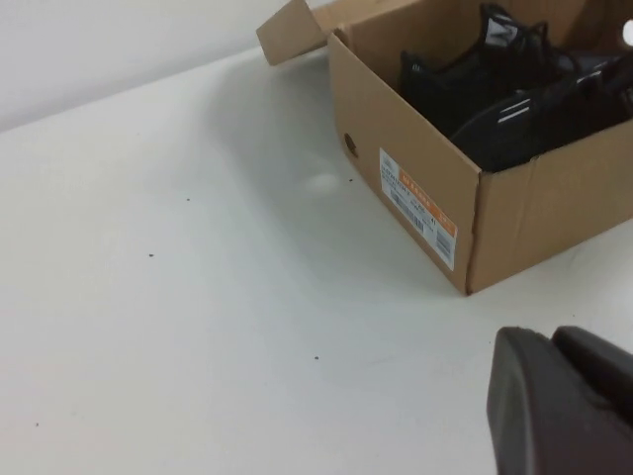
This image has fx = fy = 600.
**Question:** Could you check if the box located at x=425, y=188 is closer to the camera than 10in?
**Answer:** No

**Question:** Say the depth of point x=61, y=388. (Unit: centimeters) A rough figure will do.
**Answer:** It's about 45cm away.

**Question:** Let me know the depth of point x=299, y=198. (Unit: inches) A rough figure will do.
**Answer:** The depth is 22in.

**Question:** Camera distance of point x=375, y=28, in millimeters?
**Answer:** 499mm or so.

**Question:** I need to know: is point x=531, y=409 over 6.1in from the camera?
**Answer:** No

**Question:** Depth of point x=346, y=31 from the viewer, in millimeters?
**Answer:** Estimated at 490mm.

